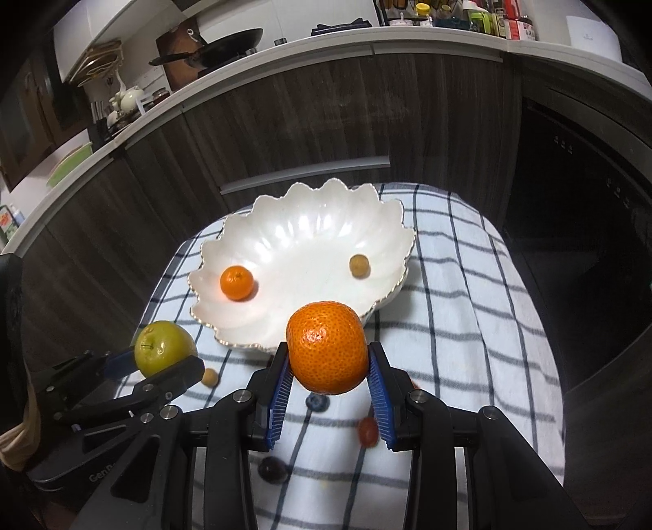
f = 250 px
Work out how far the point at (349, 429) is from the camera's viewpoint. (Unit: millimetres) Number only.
202
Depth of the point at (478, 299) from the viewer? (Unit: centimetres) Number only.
25.1
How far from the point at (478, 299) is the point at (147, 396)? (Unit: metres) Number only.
0.307
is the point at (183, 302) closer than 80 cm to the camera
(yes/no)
Yes
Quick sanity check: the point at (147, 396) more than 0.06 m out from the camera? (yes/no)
Yes
